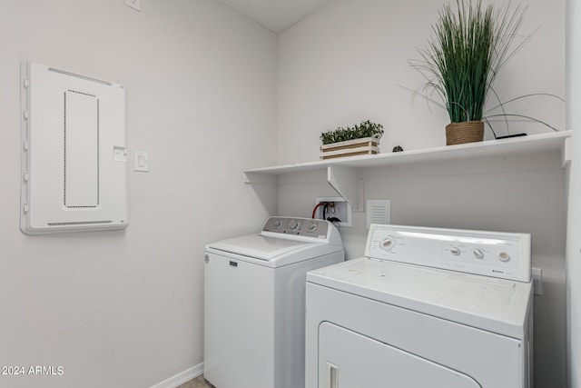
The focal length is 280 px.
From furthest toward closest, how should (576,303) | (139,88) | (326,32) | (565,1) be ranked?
(326,32) → (139,88) → (565,1) → (576,303)

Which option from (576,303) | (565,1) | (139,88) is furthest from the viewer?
(139,88)

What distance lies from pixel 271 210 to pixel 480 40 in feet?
5.52

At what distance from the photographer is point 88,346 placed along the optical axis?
1.37 m

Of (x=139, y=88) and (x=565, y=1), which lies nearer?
(x=565, y=1)

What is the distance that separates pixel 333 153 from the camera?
5.39 ft

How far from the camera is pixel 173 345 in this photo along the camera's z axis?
1683 millimetres

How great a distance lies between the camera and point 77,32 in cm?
135

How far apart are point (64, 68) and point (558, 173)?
223cm

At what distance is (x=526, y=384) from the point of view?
2.52 ft

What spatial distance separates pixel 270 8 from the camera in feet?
6.71

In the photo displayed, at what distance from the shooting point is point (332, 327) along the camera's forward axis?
108 centimetres

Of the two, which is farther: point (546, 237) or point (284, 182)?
point (284, 182)

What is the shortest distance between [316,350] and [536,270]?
38.9 inches

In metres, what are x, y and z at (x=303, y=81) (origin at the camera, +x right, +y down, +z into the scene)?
(0.10, -0.87, 2.15)

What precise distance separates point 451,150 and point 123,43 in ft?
5.67

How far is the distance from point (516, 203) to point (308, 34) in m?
1.76

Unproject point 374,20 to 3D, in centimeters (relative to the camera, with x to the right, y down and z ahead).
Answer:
(52, -108, 175)

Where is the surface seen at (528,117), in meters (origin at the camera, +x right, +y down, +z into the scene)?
(1.05, -0.34, 1.23)

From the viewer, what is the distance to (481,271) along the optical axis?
1.12 metres

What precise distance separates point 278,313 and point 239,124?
135cm

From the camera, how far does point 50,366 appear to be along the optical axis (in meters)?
1.27

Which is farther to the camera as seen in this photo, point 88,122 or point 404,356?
point 88,122
